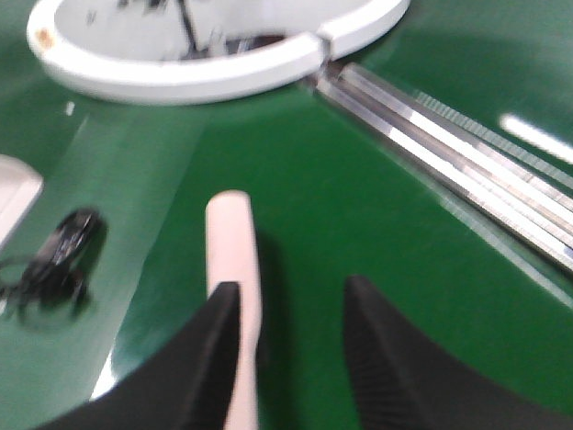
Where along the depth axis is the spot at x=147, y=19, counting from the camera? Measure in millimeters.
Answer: The spot at x=147, y=19 sits about 875 millimeters away.
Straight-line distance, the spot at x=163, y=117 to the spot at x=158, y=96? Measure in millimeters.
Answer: Approximately 30 millimeters.
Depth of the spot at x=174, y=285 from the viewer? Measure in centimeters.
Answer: It's about 40.5 centimeters away.
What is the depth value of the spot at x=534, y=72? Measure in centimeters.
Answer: Roughly 56.4 centimeters from the viewpoint.
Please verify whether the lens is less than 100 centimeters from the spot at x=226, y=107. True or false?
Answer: true
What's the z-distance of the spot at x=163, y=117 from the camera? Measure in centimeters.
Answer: Estimated at 56.4 centimeters.
